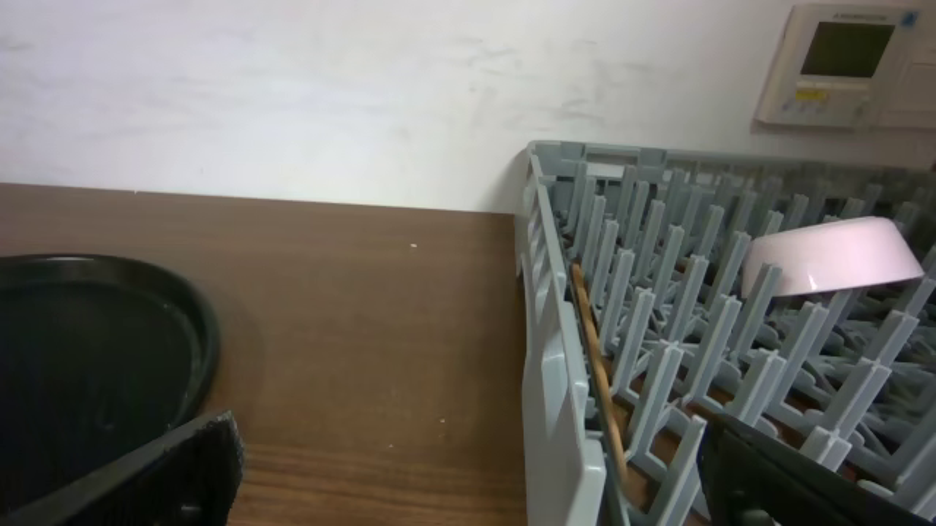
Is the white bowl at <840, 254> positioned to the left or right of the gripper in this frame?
right

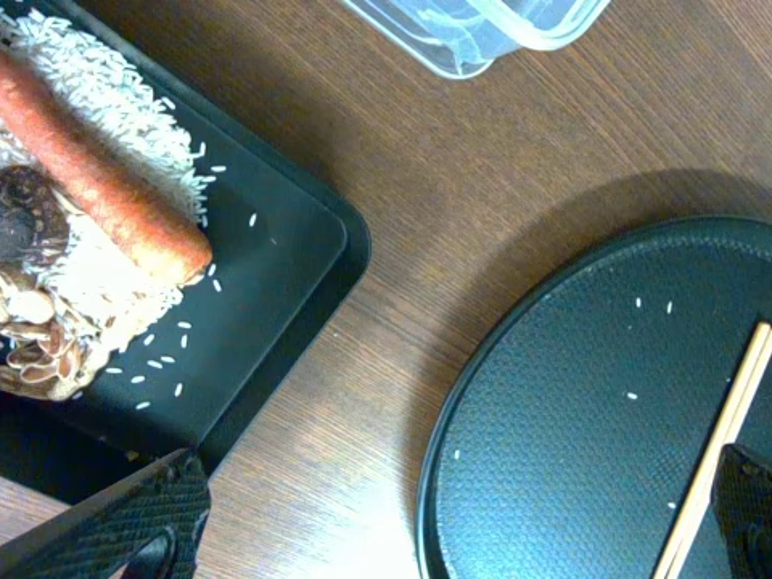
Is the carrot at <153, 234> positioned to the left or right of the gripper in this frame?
left

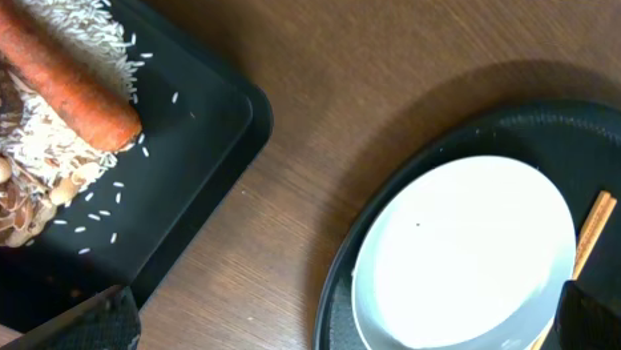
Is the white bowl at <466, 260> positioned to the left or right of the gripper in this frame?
right

